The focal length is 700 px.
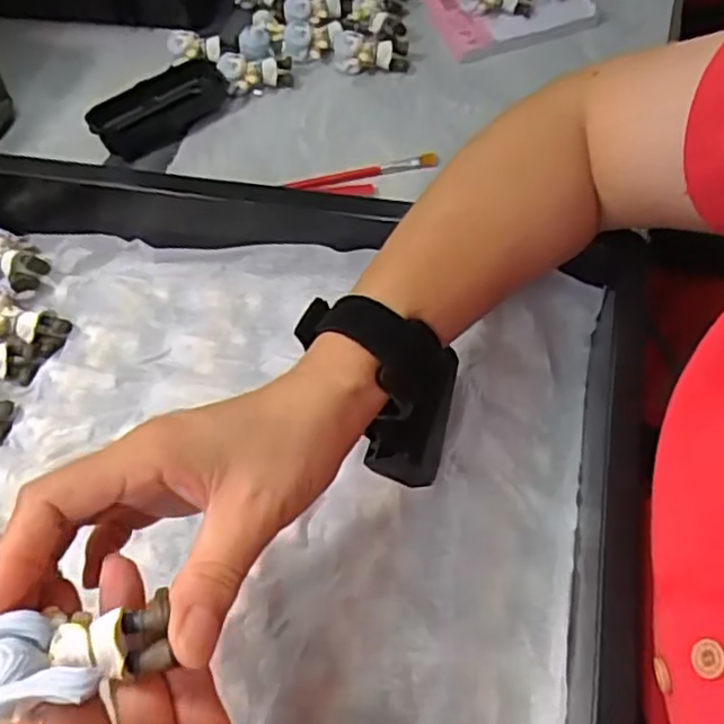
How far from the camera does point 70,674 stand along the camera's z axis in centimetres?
21.0

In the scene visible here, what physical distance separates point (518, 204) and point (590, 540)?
0.170m

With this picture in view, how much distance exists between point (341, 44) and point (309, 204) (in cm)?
23.2

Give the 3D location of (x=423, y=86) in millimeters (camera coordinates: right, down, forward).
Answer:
(53, -234, 590)

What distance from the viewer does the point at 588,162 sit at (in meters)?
0.325

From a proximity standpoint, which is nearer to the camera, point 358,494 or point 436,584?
point 436,584

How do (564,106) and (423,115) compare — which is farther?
(423,115)

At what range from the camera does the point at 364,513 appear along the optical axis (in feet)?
1.243

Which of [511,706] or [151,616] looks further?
[511,706]

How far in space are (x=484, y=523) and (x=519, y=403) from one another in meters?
0.073

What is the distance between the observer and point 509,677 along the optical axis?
12.78 inches

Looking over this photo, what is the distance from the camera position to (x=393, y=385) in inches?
12.66

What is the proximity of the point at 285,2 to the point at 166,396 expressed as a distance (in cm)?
38.4

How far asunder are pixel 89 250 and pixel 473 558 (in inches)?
12.88

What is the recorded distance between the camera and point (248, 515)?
0.824 ft

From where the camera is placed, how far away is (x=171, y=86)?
1.940ft

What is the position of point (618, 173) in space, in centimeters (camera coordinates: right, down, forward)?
(12.0, -8.8, 32.2)

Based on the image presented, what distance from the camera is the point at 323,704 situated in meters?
0.325

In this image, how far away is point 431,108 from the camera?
0.585 meters

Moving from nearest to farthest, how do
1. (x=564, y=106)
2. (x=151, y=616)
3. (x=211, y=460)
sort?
1. (x=151, y=616)
2. (x=211, y=460)
3. (x=564, y=106)

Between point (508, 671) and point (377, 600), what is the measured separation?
6.9 cm

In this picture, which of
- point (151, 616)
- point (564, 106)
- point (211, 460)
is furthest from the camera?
point (564, 106)

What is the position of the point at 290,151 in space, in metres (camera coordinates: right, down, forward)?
(-0.056, -0.167, 0.560)
